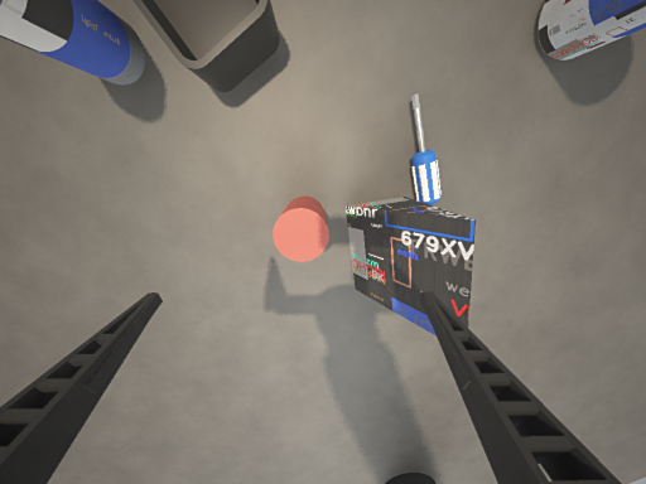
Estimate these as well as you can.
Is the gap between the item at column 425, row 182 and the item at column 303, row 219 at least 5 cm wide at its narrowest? yes
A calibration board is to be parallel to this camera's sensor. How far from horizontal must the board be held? 19 deg
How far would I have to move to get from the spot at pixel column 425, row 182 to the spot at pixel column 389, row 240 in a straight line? 6 cm
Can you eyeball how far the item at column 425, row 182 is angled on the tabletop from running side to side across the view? 74 deg
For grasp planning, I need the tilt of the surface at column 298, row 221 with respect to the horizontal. 0 deg
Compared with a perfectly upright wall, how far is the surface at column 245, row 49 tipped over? 0 deg
